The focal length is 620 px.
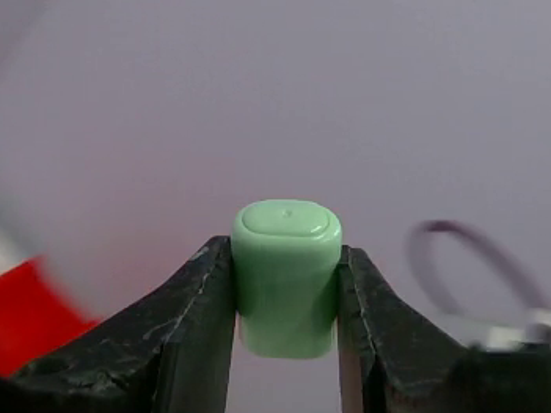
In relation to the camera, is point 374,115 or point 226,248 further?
point 374,115

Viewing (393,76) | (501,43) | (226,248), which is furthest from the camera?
(393,76)

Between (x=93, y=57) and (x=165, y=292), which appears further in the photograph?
(x=93, y=57)

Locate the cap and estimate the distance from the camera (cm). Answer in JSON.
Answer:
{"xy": [286, 278], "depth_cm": 12.7}

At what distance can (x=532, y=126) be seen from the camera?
689mm

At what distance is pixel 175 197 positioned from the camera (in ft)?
2.787

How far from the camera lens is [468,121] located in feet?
2.328

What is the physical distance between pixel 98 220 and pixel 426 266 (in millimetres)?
458

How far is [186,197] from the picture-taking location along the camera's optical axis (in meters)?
0.845

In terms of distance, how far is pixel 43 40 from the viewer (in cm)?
85.4

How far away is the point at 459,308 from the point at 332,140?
0.262 metres

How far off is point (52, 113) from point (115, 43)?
139 millimetres

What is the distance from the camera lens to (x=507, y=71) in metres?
0.685

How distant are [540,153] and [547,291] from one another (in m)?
0.168

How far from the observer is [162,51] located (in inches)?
32.01

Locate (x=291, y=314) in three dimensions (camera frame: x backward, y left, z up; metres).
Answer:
(-0.132, -0.003, -0.023)

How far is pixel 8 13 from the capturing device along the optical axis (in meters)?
0.807

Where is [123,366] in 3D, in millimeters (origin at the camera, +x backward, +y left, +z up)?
(-75, 18, -19)
